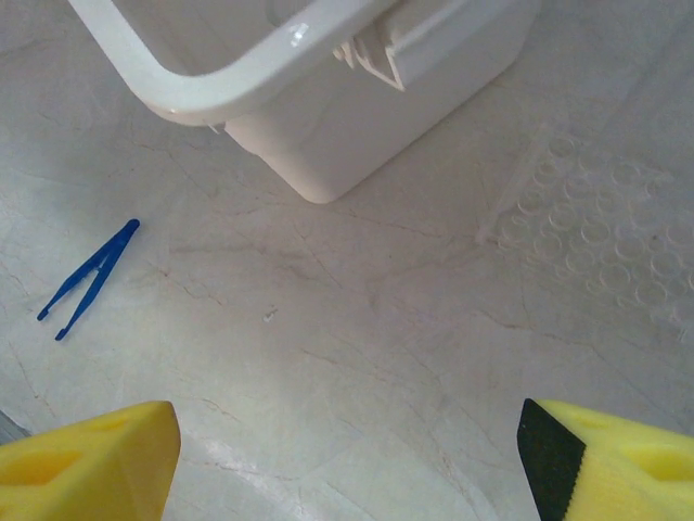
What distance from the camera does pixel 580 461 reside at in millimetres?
70

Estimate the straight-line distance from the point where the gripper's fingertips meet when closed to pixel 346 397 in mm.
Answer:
187

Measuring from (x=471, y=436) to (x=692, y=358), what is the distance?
13.3cm

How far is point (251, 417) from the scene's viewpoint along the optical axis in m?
0.28

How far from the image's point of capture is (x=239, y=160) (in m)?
0.33

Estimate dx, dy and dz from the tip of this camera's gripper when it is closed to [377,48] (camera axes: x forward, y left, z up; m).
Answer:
(0.058, -0.011, 0.111)

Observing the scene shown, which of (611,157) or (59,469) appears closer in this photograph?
(59,469)

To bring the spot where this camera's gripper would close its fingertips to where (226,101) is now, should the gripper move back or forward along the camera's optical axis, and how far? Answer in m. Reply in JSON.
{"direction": "forward", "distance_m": 0.041}

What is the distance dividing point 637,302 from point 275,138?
208mm

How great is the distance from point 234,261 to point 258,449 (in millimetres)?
129

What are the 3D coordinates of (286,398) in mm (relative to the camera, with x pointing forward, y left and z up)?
(280, 36, -90)

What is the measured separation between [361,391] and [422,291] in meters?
0.07

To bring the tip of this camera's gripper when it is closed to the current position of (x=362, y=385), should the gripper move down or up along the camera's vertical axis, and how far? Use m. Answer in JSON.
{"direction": "down", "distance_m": 0.044}

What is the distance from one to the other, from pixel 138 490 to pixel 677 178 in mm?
323

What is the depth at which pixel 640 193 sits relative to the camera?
237mm

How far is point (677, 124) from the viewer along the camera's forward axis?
270mm

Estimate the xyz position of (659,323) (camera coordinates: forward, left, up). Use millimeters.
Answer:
(247, -186, -36)

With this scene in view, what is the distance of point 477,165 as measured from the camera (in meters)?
0.29

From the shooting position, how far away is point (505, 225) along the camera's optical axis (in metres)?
0.25

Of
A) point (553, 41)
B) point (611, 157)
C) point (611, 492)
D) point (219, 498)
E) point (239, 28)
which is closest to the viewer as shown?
point (611, 492)

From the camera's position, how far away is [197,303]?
0.31 metres

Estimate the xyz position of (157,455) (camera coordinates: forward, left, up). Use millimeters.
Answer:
(84, 37, -39)

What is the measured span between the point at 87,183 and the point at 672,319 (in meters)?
0.43

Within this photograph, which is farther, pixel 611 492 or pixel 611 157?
pixel 611 157

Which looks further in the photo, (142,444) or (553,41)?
(553,41)

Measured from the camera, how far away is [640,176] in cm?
24.0

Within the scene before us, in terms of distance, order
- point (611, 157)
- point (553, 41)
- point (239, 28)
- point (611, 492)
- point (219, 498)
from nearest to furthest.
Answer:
1. point (611, 492)
2. point (611, 157)
3. point (219, 498)
4. point (553, 41)
5. point (239, 28)
